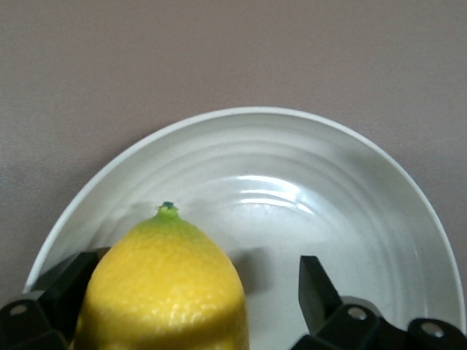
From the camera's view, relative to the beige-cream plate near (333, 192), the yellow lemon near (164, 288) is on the left.
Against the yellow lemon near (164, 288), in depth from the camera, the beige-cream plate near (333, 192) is farther.
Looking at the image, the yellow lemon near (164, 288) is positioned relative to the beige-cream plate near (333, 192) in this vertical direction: down.
